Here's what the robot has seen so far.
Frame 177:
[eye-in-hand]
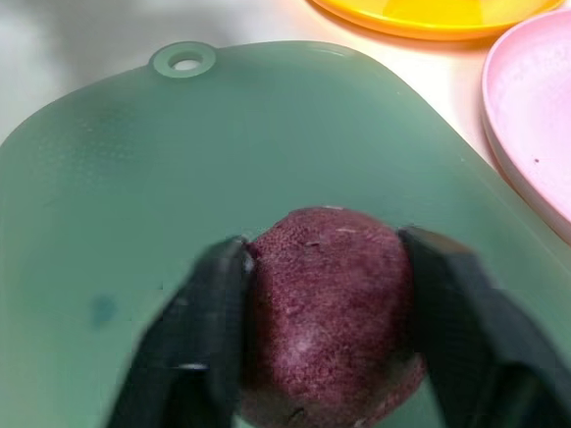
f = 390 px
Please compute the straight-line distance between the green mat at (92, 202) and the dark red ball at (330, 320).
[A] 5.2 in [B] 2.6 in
[A]
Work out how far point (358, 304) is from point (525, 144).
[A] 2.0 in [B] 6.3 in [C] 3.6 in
[B]
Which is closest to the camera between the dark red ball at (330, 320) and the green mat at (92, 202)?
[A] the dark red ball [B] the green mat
[A]
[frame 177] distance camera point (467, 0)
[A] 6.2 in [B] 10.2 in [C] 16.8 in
[B]
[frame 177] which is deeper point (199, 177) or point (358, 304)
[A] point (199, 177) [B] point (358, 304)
[A]
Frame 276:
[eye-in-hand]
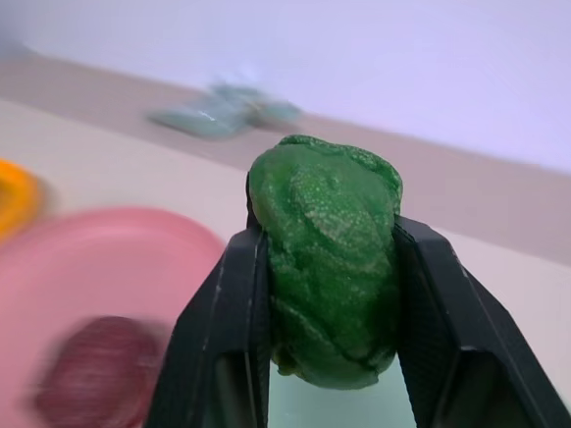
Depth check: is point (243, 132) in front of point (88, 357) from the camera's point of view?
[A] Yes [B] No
[B]
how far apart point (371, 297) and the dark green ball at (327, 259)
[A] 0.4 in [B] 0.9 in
[A]
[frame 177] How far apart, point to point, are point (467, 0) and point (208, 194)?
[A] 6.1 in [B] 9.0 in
[B]
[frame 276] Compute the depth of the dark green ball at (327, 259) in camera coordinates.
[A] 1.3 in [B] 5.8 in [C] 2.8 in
[C]
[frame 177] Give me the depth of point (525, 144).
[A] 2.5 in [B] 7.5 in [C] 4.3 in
[B]
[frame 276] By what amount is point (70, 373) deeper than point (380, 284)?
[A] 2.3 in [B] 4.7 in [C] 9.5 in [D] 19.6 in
[B]
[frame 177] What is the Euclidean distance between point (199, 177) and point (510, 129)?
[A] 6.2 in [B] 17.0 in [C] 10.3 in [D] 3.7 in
[A]
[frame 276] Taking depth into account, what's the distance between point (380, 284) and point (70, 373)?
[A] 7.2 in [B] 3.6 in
[A]
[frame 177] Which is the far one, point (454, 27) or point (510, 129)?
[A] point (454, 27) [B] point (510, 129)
[A]
